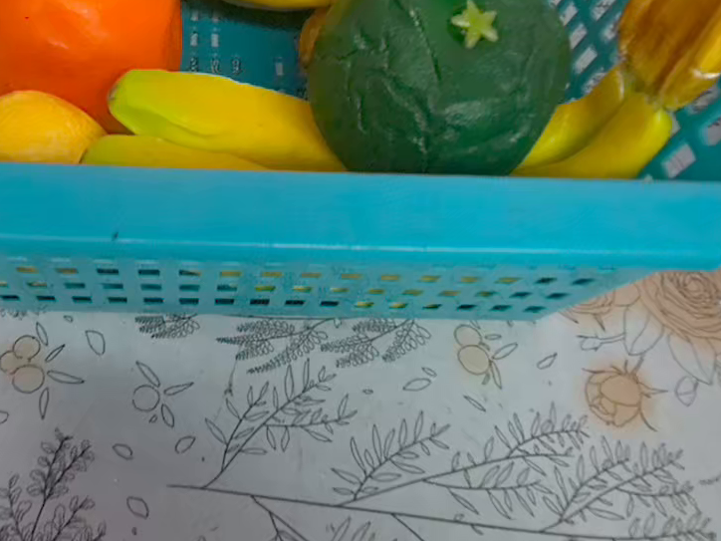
How far off is the floral mat seen at <230, 450> from whoever took this picture (centimeters)?
Answer:
19.9 centimetres
How far off is the surface at <653, 375> from whoever took this picture (centimeters)?
Answer:
24.6 centimetres
How far off is the blue fruit basket seen at <332, 216> from whoever took this picture (centimeters)?
Answer:
11.6 centimetres
How far off is the surface at <590, 425> from whoever took this picture (centimeters)?
Answer:
23.2 centimetres
